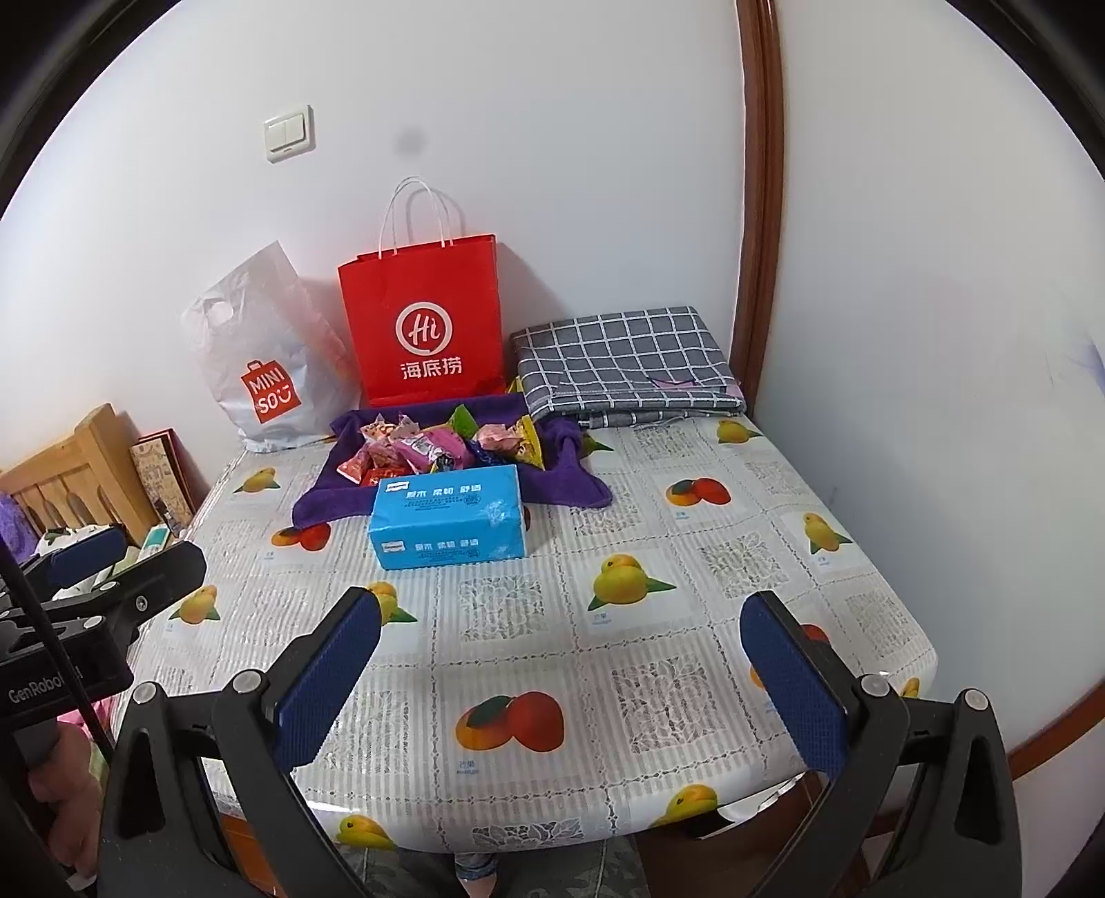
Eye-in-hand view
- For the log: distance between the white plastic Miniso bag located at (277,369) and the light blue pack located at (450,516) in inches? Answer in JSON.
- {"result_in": 15.8}
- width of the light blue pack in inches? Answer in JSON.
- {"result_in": 3.8}
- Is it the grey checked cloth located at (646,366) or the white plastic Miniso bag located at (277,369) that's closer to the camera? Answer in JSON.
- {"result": "white plastic Miniso bag"}
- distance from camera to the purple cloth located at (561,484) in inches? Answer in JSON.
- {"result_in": 19.1}
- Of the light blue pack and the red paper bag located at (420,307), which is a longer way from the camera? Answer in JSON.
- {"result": "red paper bag"}
